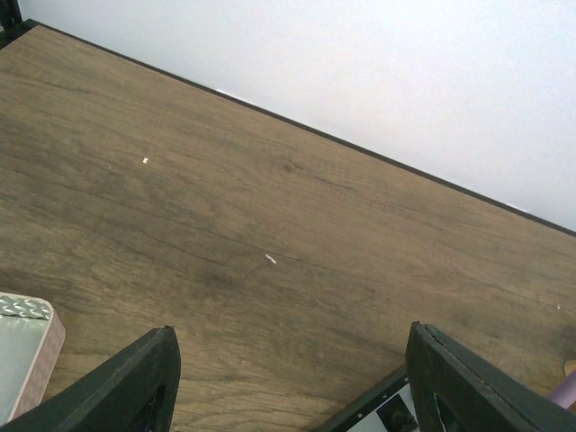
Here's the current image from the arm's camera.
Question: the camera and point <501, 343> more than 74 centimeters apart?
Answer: No

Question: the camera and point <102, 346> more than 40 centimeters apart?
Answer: No

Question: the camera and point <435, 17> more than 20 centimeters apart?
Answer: Yes

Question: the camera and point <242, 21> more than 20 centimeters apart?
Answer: Yes

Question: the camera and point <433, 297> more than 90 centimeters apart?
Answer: No

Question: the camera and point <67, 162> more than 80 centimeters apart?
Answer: No

